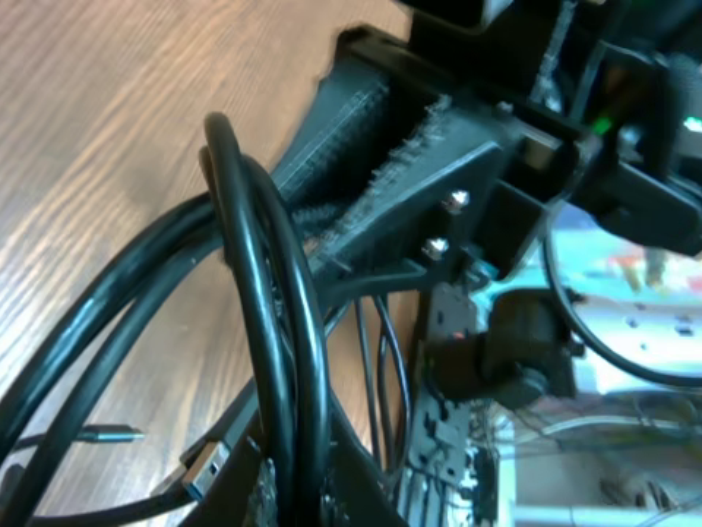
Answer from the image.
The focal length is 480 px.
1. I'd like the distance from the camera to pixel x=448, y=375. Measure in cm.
45.1 cm
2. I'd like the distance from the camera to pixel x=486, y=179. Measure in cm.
15.0 cm
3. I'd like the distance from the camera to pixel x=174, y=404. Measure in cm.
34.6 cm
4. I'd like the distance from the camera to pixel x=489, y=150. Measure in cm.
14.2 cm
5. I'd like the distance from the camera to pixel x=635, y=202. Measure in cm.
22.6 cm
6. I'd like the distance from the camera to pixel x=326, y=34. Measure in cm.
62.1 cm
